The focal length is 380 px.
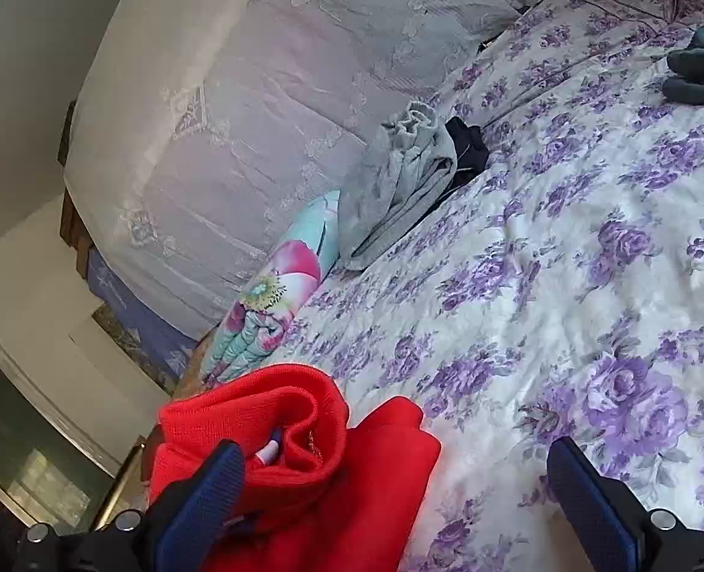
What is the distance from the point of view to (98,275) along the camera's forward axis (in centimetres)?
164.2

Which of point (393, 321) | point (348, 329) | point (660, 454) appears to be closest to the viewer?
point (660, 454)

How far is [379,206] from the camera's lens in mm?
521

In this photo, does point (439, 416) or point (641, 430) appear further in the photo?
point (439, 416)

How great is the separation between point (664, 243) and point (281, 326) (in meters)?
0.592

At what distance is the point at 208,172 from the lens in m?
0.989

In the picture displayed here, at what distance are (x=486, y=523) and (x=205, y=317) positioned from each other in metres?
1.339

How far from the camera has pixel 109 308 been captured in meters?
1.729

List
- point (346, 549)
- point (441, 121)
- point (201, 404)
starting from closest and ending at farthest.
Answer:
1. point (346, 549)
2. point (201, 404)
3. point (441, 121)

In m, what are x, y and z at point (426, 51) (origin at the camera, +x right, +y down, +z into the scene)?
(0.129, -0.471, 0.628)

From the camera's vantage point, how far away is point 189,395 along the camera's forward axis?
3.076ft

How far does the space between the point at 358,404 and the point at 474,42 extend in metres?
0.685

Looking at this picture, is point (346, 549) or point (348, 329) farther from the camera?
point (348, 329)

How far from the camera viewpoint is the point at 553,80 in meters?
0.448

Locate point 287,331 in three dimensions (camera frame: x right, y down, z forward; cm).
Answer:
(-10.9, 7.4, 62.1)

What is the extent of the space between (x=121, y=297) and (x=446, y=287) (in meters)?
1.816

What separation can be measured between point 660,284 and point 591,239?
6.8cm

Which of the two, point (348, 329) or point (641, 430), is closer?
point (641, 430)

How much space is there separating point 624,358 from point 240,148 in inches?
39.20

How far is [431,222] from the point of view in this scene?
1.509 ft

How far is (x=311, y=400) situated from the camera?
165 millimetres

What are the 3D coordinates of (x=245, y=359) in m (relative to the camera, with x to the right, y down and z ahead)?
(-0.223, 0.146, 0.744)

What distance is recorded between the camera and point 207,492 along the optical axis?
82 mm
